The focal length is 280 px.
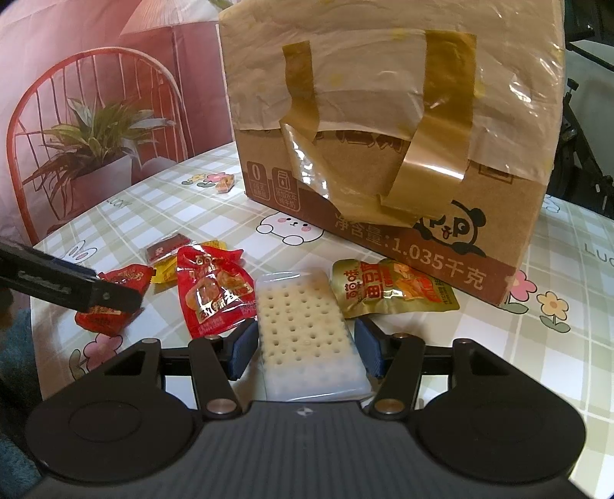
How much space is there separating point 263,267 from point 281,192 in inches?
3.31

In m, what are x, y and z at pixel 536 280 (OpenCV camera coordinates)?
(0.184, 0.021, 0.174)

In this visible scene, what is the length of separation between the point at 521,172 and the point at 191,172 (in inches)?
18.55

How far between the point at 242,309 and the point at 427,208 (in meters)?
0.13

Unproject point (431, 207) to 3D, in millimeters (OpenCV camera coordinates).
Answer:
(58, -22, 123)

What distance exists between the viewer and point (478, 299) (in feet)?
0.56

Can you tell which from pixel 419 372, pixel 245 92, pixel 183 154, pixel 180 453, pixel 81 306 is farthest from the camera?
pixel 183 154

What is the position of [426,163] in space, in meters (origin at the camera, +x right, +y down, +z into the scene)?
(0.054, -0.041, 0.116)

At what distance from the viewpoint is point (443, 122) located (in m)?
0.13

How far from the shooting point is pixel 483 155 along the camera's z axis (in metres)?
0.12

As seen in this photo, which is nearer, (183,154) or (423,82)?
(423,82)

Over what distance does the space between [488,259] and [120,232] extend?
15.20 inches

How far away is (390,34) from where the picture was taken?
0.12m

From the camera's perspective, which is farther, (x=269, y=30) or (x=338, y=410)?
(x=269, y=30)

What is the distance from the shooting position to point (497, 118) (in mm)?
107

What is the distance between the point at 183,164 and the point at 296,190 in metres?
0.37

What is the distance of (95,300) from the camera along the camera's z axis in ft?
0.49

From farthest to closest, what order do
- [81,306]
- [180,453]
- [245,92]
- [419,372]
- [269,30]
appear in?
[245,92]
[269,30]
[81,306]
[419,372]
[180,453]

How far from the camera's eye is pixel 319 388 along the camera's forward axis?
0.11m

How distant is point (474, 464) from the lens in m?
0.03

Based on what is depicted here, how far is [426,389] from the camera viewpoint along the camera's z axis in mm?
125

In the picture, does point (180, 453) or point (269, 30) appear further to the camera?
point (269, 30)

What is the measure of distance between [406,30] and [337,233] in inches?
6.69
